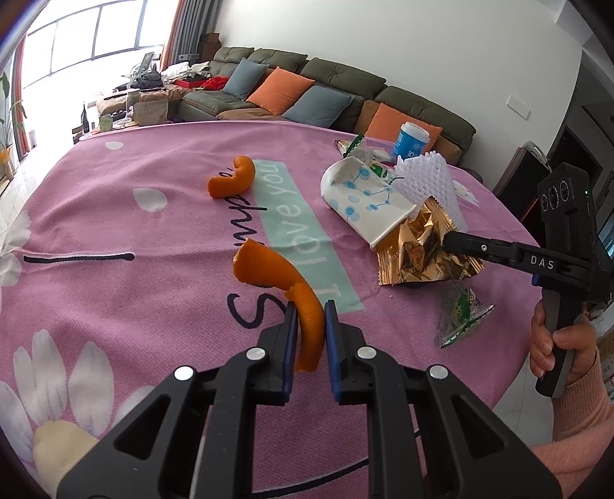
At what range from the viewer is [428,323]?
5.81 inches

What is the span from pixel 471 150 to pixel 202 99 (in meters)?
1.971

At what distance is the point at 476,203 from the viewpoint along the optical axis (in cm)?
38.9

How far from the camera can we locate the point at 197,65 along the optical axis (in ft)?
6.059

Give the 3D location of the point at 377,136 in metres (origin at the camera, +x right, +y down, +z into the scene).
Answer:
(0.371, -0.621, 1.175)

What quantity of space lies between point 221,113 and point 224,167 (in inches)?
57.99

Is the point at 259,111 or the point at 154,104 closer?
the point at 154,104

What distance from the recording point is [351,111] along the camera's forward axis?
1.300 metres

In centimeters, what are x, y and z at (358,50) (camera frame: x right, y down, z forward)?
(36.5, -148.8, 129.0)

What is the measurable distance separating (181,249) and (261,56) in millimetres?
2315

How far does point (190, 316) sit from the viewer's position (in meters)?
0.100

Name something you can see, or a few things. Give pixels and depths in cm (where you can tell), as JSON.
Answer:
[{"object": "pink tablecloth", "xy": [114, 230], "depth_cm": 11.3}, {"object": "long curved orange peel", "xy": [274, 272], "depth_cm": 11.8}, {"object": "clear green-printed wrapper", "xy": [460, 314]}]

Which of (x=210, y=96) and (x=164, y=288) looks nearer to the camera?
(x=164, y=288)

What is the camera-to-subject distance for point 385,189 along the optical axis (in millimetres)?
176

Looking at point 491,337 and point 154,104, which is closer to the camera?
point 491,337

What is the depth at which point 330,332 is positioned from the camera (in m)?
0.090

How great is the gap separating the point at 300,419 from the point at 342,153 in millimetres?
290

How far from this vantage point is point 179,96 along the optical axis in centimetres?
151.2
